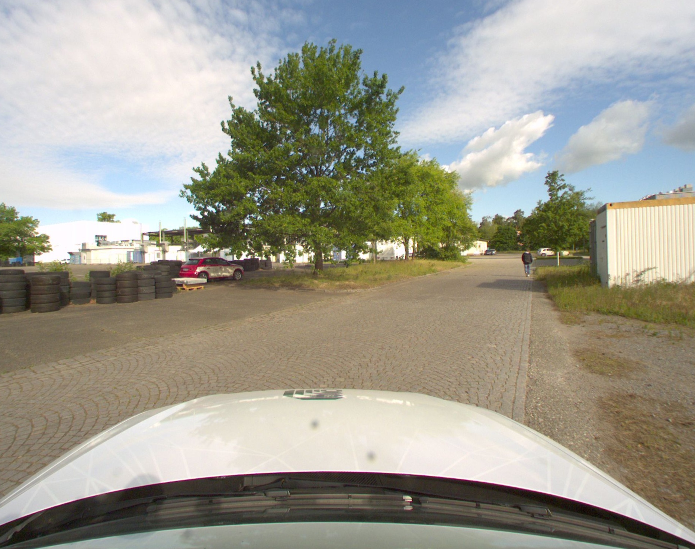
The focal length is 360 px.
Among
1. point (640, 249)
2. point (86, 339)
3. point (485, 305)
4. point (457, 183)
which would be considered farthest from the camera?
point (457, 183)

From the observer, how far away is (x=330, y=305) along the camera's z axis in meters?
11.2

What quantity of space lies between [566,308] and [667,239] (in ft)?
14.0

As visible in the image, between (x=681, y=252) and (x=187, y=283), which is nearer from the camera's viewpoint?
(x=681, y=252)

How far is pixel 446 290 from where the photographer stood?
1492 centimetres

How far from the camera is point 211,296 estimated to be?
12.9 metres

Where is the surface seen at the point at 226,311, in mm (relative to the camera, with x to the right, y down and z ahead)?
(-3360, 1004, 9672)

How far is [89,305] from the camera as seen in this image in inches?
418

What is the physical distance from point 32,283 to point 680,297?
53.0 feet

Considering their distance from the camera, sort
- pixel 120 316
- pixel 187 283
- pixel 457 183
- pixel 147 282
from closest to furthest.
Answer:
pixel 120 316 → pixel 147 282 → pixel 187 283 → pixel 457 183

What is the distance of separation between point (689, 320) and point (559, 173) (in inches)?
2413

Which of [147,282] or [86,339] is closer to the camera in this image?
[86,339]

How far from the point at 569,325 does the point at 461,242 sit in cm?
3550

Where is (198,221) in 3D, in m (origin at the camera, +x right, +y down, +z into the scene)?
(-7.34, -2.57, 16.82)

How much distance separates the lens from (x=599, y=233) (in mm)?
13849

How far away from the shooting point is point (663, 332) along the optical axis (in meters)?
6.98

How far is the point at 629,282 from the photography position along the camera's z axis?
11.6 meters

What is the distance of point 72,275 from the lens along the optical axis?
38.2ft

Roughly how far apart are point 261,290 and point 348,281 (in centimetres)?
389

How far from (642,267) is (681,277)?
2.81ft

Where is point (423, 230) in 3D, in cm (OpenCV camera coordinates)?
(617, -375, 3113)

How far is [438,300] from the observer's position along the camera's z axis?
461 inches

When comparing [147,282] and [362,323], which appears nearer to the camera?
[362,323]
